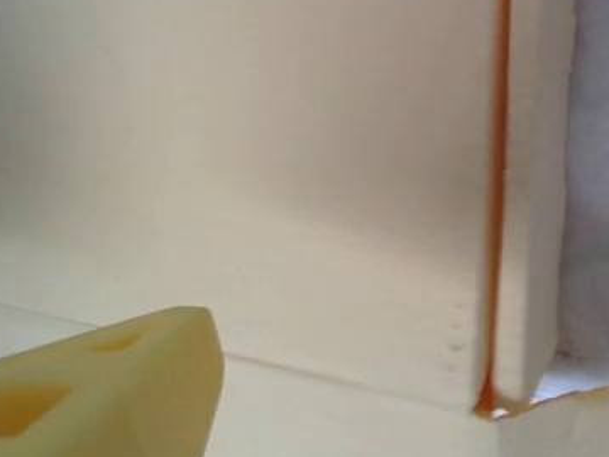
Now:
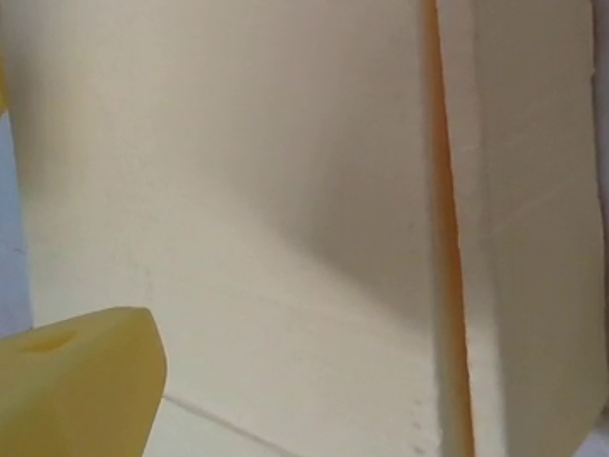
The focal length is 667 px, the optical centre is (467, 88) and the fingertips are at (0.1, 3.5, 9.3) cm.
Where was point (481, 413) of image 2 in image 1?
[507, 316]
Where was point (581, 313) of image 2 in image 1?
[549, 260]
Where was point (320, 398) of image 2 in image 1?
[344, 322]
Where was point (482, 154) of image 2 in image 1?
[533, 111]
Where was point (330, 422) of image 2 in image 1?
[352, 342]
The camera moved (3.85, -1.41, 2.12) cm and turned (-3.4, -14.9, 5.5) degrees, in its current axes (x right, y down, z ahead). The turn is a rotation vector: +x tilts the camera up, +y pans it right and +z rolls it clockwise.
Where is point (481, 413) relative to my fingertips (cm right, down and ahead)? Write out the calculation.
In image 1: (507, 316)
Lens distortion: small
With the camera's turn undone = (507, 316) rotated by (3.4, 14.9, -5.5) degrees = (706, 270)
Parallax in x = 706 - 481 = 225 px
Pixels from centre = 706 - 467 = 239 px
Depth = (focal length * move right - pixels from centre * move ahead) / parallax = (667 * 3.85 - 239 * 2.12) / 225 = (2567.95 - 506.68) / 225 = 2061.27 / 225 = 9.2 cm
Right of the camera = (x - centre x) * depth / focal length = (481 - 467) * 9.2 / 667 = 0.2 cm
Down from the camera = (y - centre y) * depth / focal length = (413 - 88) * 9.2 / 667 = 4.5 cm
Offset = (right, down, depth) - fingertips = (0.2, 4.5, 9.2) - (0.1, 3.5, 9.3) = (0.1, 1.0, -0.1) cm
Is that point where the fingertips would close? yes
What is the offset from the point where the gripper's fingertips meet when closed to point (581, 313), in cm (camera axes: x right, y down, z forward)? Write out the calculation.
In image 1: (549, 260)
Lens distortion: small
With the camera's turn undone = (549, 260) rotated by (3.4, 14.9, -5.5) degrees = (748, 211)
Parallax in x = 748 - 581 = 167 px
Pixels from centre = 748 - 467 = 281 px
Depth = (focal length * move right - pixels from centre * move ahead) / parallax = (667 * 3.85 - 281 * 2.12) / 167 = (2567.95 - 595.72) / 167 = 1972.23 / 167 = 11.8 cm
Right of the camera = (x - centre x) * depth / focal length = (581 - 467) * 11.8 / 667 = 2.0 cm
Down from the camera = (y - centre y) * depth / focal length = (313 - 88) * 11.8 / 667 = 4.0 cm
Offset = (right, down, depth) - fingertips = (2.0, 4.0, 11.8) - (0.1, 3.5, 9.3) = (1.9, 0.5, 2.5) cm
Is that point where the fingertips would close? no
